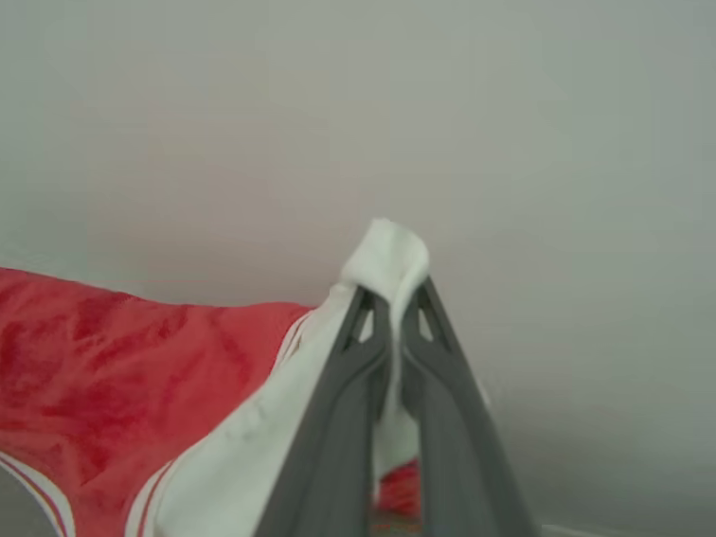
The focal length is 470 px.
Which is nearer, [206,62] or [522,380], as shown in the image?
[206,62]

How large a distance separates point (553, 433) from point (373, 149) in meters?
0.285

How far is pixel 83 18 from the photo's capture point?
11.85 inches

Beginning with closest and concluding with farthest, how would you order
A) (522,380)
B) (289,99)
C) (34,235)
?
(289,99) → (522,380) → (34,235)

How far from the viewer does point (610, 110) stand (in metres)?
0.241

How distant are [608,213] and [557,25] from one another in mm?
115

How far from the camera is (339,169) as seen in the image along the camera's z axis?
1.011ft

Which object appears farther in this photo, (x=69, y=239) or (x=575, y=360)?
(x=69, y=239)

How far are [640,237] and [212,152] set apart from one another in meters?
0.289

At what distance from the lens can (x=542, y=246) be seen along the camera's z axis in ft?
0.976

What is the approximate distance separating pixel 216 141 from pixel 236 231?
7.1cm

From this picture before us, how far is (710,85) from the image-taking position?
0.721 ft

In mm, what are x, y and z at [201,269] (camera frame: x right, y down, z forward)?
(-131, 0, 396)

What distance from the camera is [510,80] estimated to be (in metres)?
0.248

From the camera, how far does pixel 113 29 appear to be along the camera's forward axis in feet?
0.980

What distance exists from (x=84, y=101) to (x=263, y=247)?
0.536 feet

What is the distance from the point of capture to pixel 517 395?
1.231 feet

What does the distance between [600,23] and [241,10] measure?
0.653 ft

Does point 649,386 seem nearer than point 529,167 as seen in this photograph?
No

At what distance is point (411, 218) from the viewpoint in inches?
12.30

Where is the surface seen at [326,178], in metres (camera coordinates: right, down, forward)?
(-0.021, -0.062, 0.315)

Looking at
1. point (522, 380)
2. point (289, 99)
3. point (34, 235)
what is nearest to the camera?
point (289, 99)

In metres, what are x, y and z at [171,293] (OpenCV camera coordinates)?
(-0.166, 0.021, 0.424)
